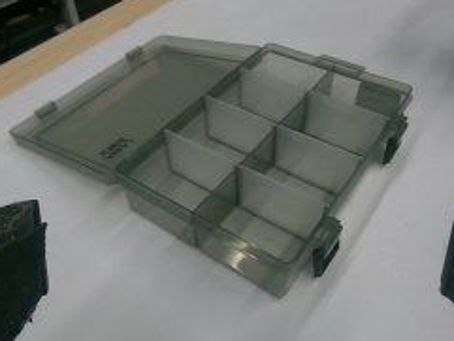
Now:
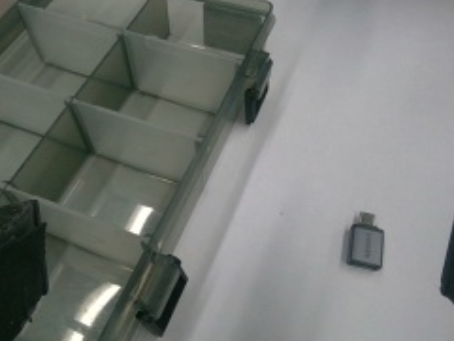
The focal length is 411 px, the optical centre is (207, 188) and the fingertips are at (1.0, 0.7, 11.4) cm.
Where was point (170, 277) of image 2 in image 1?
[335, 236]
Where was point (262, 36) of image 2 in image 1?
[403, 107]
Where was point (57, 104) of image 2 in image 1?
[267, 127]
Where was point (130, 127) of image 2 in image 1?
[312, 147]
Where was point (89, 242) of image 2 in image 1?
[276, 212]
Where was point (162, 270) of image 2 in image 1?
[332, 229]
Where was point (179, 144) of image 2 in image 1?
[345, 160]
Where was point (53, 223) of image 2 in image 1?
[256, 195]
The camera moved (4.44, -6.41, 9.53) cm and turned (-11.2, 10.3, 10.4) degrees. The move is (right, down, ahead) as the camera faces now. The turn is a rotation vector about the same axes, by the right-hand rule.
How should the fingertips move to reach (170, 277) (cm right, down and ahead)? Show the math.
In image 1: (335, 236)
Lens distortion: small
Without the rotation = (335, 236) rotated by (11.2, -10.3, -10.4) degrees = (257, 139)
Disparity in y = 139 - 277 = -138 px
Pixels from centre = 139 - 188 = -49 px
Depth = (focal length * move down - pixels from centre * move ahead) / disparity = (411 * (-6.41) - (-49) * 9.53) / (-138) = (-2634.51 - (-466.97)) / (-138) = -2167.54 / (-138) = 15.7 cm
Right of the camera = (x - centre x) * depth / focal length = (170 - 207) * 15.7 / 411 = -1.4 cm
Down from the camera = (y - centre y) * depth / focal length = (277 - 188) * 15.7 / 411 = 3.4 cm
Offset = (right, down, depth) - fingertips = (-1.4, 3.4, 15.7) - (1.0, 0.7, 11.4) = (-2.4, 2.7, 4.3) cm
Between the fingers? no
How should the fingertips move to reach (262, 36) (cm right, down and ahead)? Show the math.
In image 1: (403, 107)
Lens distortion: small
Without the rotation = (403, 107) rotated by (11.2, -10.3, -10.4) degrees = (304, -1)
Disparity in x = 304 - 262 = 42 px
Pixels from centre = 304 - 207 = 97 px
Depth = (focal length * move right - pixels from centre * move ahead) / disparity = (411 * 4.44 - 97 * 9.53) / 42 = (1824.84 - 924.41) / 42 = 900.43 / 42 = 21.4 cm
Right of the camera = (x - centre x) * depth / focal length = (262 - 207) * 21.4 / 411 = 2.9 cm
Down from the camera = (y - centre y) * depth / focal length = (36 - 188) * 21.4 / 411 = -7.9 cm
Offset = (right, down, depth) - fingertips = (2.9, -7.9, 21.4) - (1.0, 0.7, 11.4) = (1.9, -8.6, 10.0) cm
Between the fingers? no
